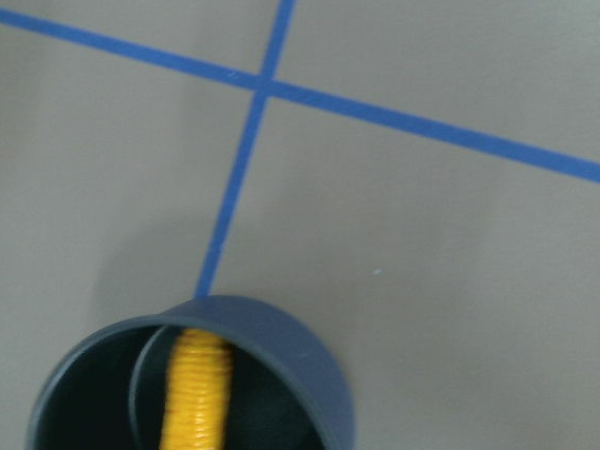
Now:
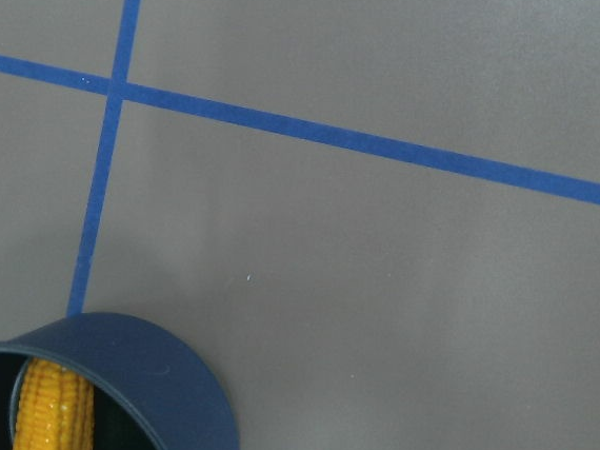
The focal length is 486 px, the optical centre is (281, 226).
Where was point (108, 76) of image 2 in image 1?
[257, 73]
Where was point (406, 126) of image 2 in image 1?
[553, 137]
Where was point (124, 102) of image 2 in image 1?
[269, 98]
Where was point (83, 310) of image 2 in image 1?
[211, 292]
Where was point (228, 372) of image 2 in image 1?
[350, 363]
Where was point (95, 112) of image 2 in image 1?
[240, 106]
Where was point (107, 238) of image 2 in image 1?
[241, 226]
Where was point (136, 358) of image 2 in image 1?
[280, 340]
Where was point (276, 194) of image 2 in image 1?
[413, 194]
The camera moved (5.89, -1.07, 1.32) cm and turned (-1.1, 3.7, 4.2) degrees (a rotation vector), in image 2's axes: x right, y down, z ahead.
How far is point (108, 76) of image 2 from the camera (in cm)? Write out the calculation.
In image 1: (257, 73)
Lens distortion: small
Corrected for the turn = (257, 73) rotated by (1.1, -3.7, -4.2) degrees = (214, 65)
Disparity in x = 214 − 108 = 106 px
Pixels from centre = 214 − 281 = -67 px
Depth = (focal length × move right − pixels from centre × move ahead) / disparity = (486 × 5.89 − (-67) × 1.32) / 106 = (2862.54 − (-88.44)) / 106 = 2950.98 / 106 = 27.8 cm
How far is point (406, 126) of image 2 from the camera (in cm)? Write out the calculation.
In image 1: (553, 137)
Lens distortion: small
Corrected for the turn = (553, 137) rotated by (1.1, -3.7, -4.2) degrees = (507, 112)
Disparity in x = 507 − 406 = 101 px
Pixels from centre = 507 − 281 = 226 px
Depth = (focal length × move right − pixels from centre × move ahead) / disparity = (486 × 5.89 − 226 × 1.32) / 101 = (2862.54 − 298.32) / 101 = 2564.22 / 101 = 25.4 cm
